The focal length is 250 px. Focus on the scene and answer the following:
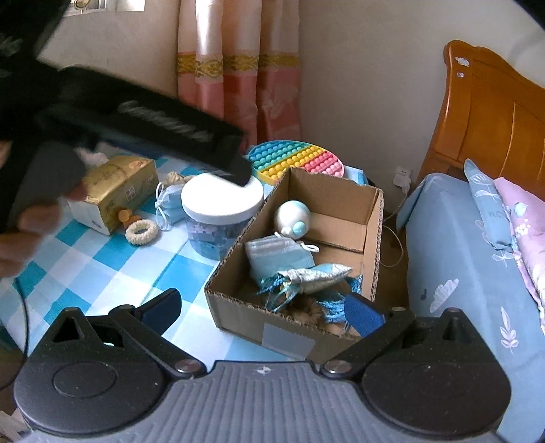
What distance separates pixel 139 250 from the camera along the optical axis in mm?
314

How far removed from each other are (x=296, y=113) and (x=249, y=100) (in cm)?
46.8

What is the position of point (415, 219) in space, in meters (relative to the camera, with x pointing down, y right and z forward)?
(-0.063, 0.626, 0.923)

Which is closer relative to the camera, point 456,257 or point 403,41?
point 456,257

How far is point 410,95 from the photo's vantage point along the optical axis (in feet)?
2.897

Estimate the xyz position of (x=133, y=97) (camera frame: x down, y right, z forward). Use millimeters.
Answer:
(-51, -48, 76)

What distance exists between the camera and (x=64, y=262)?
282 millimetres

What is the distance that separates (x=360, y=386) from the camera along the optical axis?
4.9 centimetres

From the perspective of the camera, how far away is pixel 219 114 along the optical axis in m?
0.623

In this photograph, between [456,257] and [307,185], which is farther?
[456,257]

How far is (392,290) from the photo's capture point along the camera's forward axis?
91.7 cm

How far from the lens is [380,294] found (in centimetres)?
93.2

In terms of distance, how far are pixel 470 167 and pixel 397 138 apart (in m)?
0.389

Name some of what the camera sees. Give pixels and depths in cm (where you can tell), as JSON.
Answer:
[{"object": "face mask", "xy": [278, 257], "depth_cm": 26.5}, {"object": "round soft toy", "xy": [292, 218], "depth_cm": 30.0}, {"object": "checked tablecloth", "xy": [112, 252], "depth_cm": 30.5}, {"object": "cardboard box", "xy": [371, 245]}]

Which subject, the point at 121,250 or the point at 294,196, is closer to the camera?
the point at 121,250

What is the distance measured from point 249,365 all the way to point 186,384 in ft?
0.056

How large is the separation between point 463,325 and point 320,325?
179 millimetres

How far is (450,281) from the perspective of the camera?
55.3 cm
